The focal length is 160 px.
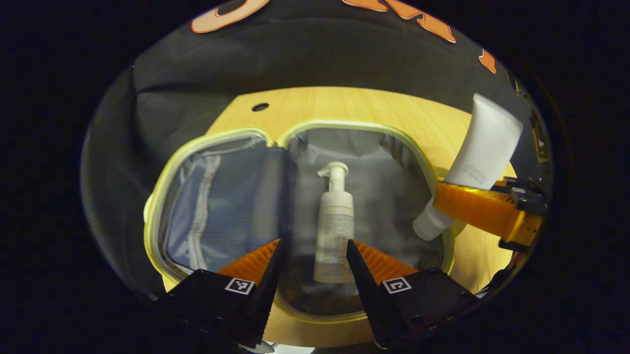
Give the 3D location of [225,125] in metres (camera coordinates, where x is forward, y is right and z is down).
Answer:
(0.348, -0.238, -0.164)

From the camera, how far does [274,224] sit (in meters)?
0.176

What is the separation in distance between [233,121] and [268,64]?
22.7cm

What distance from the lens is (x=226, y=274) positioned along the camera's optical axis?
0.077 m

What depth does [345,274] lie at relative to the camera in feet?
0.474

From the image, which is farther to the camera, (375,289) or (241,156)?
(241,156)

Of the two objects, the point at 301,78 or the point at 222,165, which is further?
the point at 301,78

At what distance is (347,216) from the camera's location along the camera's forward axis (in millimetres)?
184

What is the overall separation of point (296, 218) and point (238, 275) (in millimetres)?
158

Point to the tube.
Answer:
[484, 148]

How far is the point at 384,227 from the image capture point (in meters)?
0.216

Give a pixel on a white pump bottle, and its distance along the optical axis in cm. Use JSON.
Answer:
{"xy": [335, 221], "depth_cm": 17.9}

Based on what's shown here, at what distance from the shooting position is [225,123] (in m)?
0.354

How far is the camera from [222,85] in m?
0.379

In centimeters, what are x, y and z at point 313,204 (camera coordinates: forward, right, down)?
(24.6, -0.1, 4.4)

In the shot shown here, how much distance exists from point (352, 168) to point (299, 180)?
0.099 meters

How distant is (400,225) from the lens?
0.705ft

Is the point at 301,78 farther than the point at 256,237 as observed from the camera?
Yes

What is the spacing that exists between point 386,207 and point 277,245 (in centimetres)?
18.2
